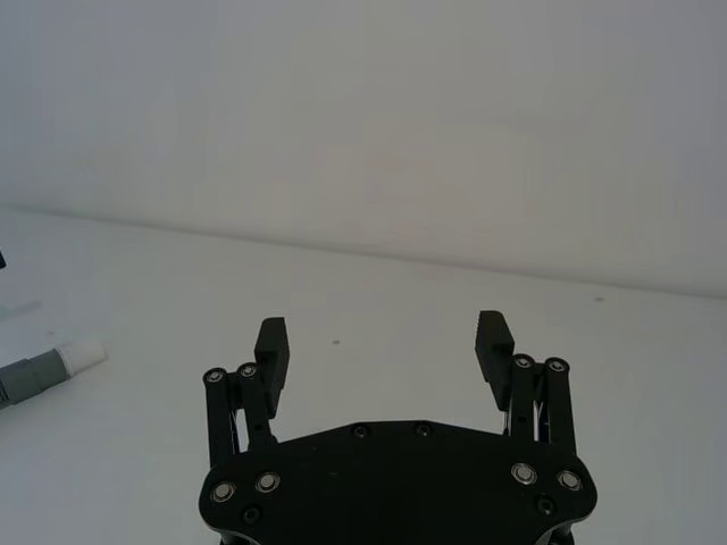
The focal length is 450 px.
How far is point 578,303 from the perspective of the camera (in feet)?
1.298

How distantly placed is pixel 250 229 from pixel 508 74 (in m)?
0.325

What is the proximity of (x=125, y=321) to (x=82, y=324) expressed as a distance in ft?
0.123

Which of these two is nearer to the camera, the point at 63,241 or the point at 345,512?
the point at 345,512

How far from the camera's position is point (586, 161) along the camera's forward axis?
1.241 feet

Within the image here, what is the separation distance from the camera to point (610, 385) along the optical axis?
303 mm

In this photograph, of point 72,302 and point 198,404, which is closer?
point 198,404

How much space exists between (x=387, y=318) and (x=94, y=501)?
237 millimetres

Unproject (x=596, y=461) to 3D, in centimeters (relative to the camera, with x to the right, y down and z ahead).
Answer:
(12.9, 10.6, 24.7)

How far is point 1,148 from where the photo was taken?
596 mm

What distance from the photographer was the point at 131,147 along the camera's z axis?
529 mm

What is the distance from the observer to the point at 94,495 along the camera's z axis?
244mm

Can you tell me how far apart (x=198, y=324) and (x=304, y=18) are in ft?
0.932

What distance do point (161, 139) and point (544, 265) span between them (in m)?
0.441

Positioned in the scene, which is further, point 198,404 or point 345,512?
point 198,404

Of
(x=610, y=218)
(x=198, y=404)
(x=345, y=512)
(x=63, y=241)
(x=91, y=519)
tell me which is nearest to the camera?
(x=345, y=512)

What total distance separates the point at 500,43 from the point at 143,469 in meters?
0.392

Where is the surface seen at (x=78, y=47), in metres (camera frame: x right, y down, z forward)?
(-0.315, -0.248, 0.485)

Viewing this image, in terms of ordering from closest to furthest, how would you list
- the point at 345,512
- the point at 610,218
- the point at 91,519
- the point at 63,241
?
1. the point at 345,512
2. the point at 91,519
3. the point at 610,218
4. the point at 63,241

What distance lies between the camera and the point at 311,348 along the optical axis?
0.352 meters

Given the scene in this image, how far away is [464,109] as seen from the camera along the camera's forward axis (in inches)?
15.24

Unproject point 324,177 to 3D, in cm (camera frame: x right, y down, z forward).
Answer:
(-4.3, -9.9, 46.6)

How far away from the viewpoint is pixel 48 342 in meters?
0.367
